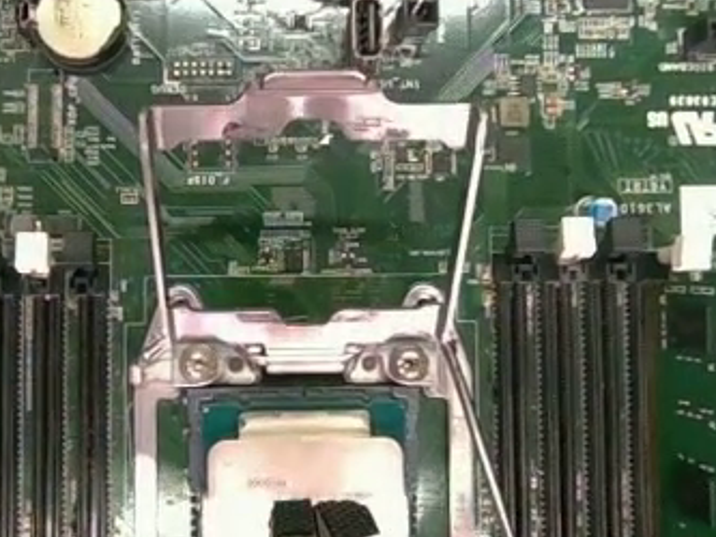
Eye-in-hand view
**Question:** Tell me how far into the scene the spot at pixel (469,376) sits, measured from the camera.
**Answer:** 0.20 meters

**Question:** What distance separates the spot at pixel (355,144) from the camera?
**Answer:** 0.20 meters

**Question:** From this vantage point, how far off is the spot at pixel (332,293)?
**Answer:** 0.20 meters

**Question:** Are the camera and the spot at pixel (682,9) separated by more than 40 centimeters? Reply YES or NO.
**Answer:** NO

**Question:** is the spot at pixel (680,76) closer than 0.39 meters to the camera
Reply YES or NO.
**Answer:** YES

